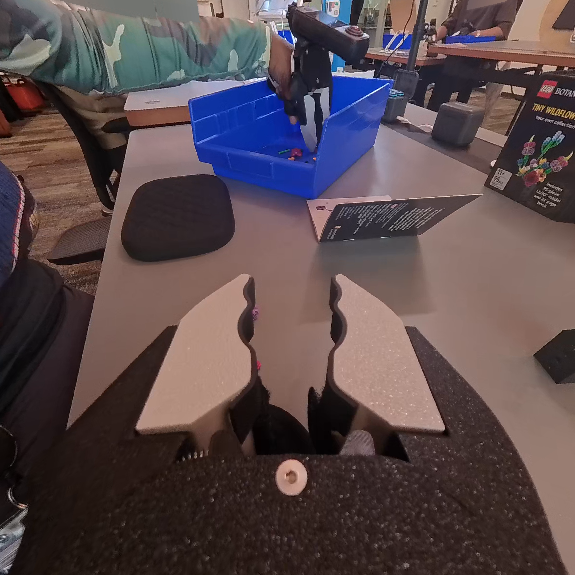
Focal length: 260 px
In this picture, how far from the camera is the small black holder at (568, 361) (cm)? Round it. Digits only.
17
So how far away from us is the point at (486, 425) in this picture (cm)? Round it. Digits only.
6
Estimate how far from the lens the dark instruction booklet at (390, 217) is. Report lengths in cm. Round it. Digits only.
25
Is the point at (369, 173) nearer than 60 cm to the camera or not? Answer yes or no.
Yes
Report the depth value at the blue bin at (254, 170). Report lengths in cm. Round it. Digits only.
39
